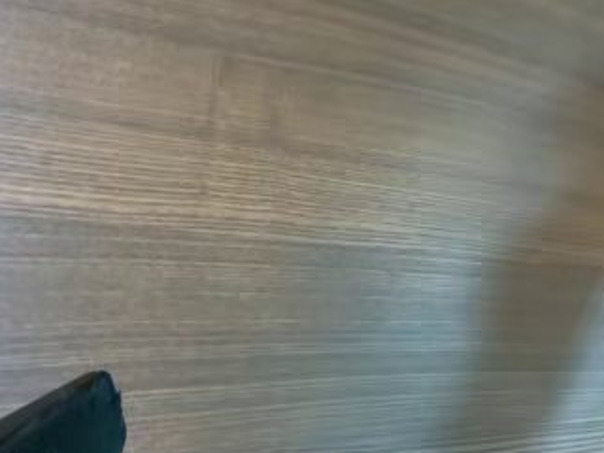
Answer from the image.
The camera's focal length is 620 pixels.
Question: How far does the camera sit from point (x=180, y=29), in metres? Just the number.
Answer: 0.35

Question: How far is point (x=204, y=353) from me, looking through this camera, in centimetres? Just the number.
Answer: 34

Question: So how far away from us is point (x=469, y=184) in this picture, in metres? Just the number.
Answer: 0.42

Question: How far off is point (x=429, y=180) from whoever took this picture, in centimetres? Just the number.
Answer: 41

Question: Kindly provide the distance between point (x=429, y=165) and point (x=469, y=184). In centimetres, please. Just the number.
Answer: 3

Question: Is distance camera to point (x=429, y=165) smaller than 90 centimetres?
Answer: yes

